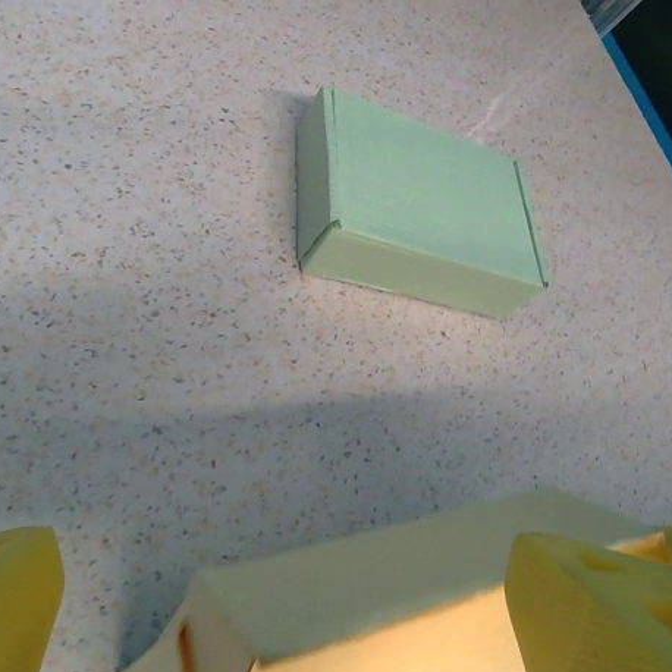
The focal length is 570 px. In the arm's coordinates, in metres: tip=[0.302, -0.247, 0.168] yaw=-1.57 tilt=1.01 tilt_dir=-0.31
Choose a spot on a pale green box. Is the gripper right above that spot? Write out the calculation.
Pale green box: at (414, 212)
Going straight down, the gripper lands at: (107, 602)
Gap right in the image ≈ 0.133 m
Gap up in the image ≈ 0.205 m
Image right, in the arm's axes = (cos(yaw), sin(yaw)) = (cos(-1.57), sin(-1.57)) = (0.001, -1.000)
Image up, in the arm's axes = (-sin(yaw), cos(yaw)) = (1.000, 0.001)
Move = gap right × image right + gap up × image up = 0.133 × (0.001, -1.000) + 0.205 × (1.000, 0.001) = (0.205, -0.133) m
Target = tip + move = (0.302, -0.247) + (0.205, -0.133) = (0.507, -0.380) m
Length of the move = √(0.205² + (-0.133)²) = 0.244 m
Lined up (within 0.02 m)? 0.244 ≥ 0.02, so no
